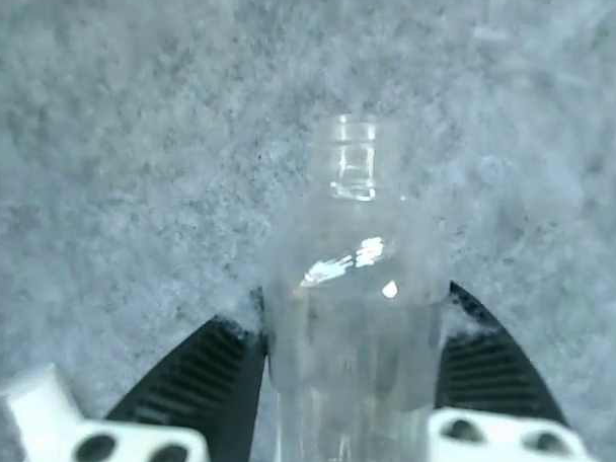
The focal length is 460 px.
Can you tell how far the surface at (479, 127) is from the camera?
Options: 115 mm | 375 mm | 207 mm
115 mm
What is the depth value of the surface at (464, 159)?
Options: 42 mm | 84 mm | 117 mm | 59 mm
117 mm
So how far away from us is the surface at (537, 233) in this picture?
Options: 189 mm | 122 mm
122 mm
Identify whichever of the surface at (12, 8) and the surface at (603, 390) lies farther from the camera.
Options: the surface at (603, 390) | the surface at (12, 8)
the surface at (603, 390)
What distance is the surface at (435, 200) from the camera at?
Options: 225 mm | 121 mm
121 mm
